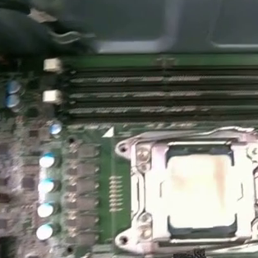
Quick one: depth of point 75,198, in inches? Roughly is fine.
approx. 8 inches
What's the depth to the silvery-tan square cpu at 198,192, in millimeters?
approx. 190 millimeters
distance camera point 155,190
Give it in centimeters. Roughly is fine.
approx. 19 centimeters
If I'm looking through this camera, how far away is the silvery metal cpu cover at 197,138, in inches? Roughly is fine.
approx. 8 inches
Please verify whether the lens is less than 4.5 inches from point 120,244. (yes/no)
no
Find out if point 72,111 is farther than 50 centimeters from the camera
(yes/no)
no
